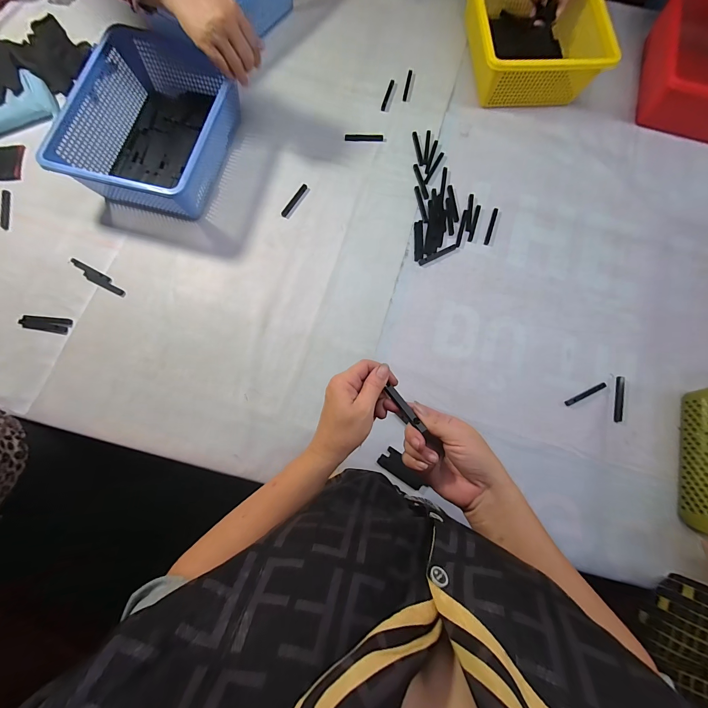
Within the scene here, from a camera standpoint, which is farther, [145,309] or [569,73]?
[569,73]

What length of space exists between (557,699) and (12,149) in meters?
1.112

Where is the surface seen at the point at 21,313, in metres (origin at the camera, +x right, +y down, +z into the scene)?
(-0.572, -0.069, 0.543)

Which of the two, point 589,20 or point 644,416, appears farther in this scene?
point 589,20

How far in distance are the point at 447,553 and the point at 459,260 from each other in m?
0.489

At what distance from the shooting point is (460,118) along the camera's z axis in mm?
670

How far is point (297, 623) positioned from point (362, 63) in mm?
941

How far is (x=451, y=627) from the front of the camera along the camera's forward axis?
0.615 ft

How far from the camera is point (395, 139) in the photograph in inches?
25.17

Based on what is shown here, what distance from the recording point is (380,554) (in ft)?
0.772

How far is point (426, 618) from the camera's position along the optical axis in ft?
0.640

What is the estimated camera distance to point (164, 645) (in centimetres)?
16.4

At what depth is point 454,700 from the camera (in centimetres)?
17.6

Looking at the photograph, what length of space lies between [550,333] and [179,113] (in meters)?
0.823

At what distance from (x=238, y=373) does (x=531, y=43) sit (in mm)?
968

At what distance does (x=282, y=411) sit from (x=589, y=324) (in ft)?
1.824

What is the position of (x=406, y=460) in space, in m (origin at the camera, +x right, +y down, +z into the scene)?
(0.055, 0.112, 0.331)

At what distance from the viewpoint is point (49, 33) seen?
0.648 m

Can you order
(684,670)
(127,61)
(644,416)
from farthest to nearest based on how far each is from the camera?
(127,61) > (644,416) > (684,670)

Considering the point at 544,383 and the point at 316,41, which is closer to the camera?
the point at 544,383

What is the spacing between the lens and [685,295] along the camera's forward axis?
56.8 centimetres

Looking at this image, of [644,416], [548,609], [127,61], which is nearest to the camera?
[548,609]

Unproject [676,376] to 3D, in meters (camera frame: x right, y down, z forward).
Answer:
(0.556, 0.039, 0.545)
